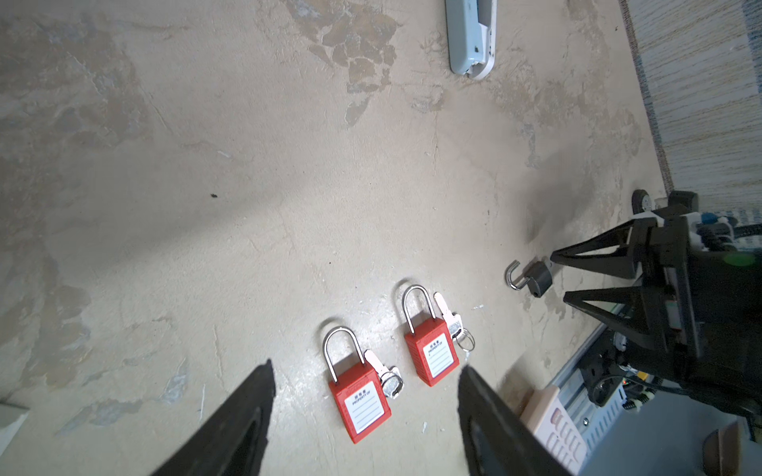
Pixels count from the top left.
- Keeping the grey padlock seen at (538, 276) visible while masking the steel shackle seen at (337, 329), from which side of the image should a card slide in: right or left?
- Left
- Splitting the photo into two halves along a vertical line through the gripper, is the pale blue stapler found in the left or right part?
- Right
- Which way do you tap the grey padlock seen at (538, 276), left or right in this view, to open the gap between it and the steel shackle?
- Right
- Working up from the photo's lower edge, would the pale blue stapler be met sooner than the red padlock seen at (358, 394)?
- No
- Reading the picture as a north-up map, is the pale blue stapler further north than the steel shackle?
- Yes
